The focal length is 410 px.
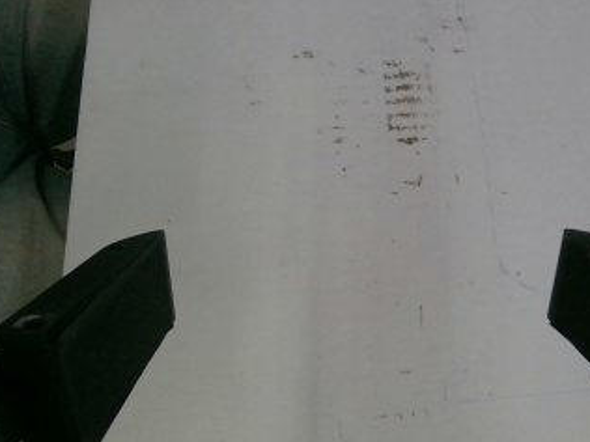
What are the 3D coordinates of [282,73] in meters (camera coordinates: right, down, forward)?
(-0.009, -0.113, 0.311)

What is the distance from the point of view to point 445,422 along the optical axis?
10.44 inches

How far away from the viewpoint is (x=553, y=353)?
27.9 centimetres

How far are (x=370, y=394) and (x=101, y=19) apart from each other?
332 mm

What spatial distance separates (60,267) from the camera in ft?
1.182

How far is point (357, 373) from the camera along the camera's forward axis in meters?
0.269

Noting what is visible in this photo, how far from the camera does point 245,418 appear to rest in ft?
0.850

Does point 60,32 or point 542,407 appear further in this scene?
point 60,32

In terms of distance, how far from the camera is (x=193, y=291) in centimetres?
27.4

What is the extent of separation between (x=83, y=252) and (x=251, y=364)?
5.21 inches

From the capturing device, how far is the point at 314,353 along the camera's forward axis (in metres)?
0.270

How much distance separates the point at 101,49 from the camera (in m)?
0.306

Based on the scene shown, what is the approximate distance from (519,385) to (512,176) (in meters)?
0.155

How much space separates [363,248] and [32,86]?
39.1cm

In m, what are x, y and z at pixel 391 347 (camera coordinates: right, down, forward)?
(0.066, 0.087, 0.274)

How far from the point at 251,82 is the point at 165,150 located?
81 mm

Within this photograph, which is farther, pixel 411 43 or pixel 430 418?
pixel 411 43

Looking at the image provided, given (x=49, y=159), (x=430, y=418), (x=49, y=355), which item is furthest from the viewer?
(x=49, y=159)

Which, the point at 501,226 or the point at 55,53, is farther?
the point at 55,53

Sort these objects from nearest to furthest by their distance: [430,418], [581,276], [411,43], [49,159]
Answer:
[581,276] < [430,418] < [411,43] < [49,159]

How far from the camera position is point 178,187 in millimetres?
288

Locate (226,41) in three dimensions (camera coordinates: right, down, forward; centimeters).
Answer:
(-5.1, -13.7, 31.4)

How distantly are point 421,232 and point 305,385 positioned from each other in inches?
5.27
